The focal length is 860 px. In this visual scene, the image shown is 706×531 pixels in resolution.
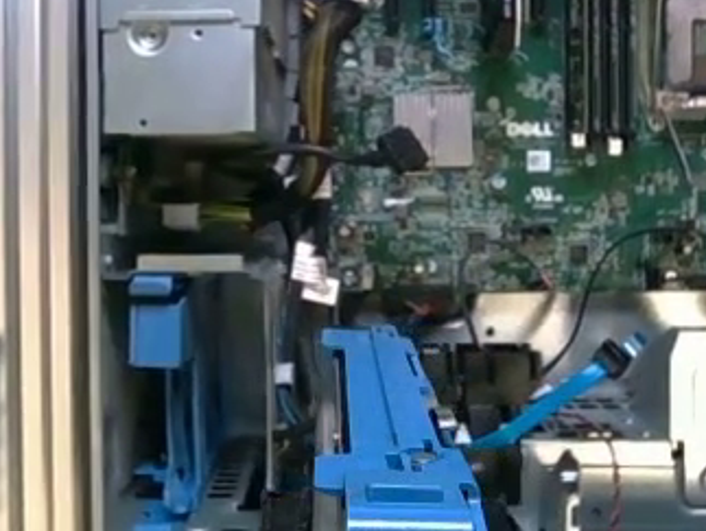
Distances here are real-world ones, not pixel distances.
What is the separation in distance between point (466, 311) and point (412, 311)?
31 mm

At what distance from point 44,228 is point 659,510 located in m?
0.38

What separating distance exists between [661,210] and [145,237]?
29.3 centimetres

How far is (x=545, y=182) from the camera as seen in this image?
1.635 ft

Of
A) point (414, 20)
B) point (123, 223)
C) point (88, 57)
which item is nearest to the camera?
point (88, 57)

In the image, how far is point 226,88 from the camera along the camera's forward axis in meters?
0.35

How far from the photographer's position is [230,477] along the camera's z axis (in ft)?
1.44

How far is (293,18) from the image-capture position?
19.24 inches

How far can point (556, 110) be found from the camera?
0.49 m

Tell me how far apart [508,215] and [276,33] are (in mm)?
179

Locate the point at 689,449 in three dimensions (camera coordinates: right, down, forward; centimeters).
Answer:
(16.2, 8.8, 42.8)

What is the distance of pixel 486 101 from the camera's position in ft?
1.62

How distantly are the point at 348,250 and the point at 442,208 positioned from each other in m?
0.06

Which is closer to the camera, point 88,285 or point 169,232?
point 88,285

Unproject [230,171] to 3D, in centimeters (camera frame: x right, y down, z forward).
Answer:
(-6.8, -5.3, 47.5)

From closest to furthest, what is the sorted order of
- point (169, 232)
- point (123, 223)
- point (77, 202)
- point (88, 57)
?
point (88, 57), point (123, 223), point (169, 232), point (77, 202)

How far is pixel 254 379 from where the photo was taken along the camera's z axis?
505mm

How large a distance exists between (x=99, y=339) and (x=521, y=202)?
0.26 metres

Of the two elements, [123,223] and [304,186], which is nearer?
[123,223]

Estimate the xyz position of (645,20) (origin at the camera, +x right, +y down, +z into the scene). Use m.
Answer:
(0.167, -0.140, 0.488)

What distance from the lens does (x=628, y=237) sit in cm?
48.6

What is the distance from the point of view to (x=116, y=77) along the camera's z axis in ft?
1.13

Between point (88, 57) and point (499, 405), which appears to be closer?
point (88, 57)
